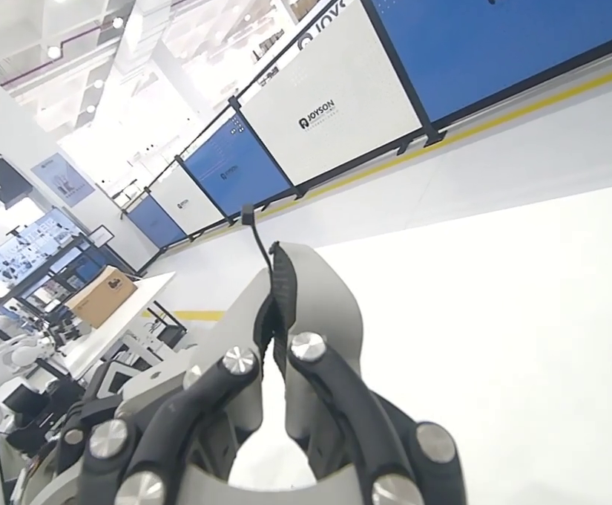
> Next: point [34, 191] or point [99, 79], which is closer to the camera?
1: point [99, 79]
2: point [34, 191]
2
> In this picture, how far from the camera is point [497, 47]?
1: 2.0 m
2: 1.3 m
1
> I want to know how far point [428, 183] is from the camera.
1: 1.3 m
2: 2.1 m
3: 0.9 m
2
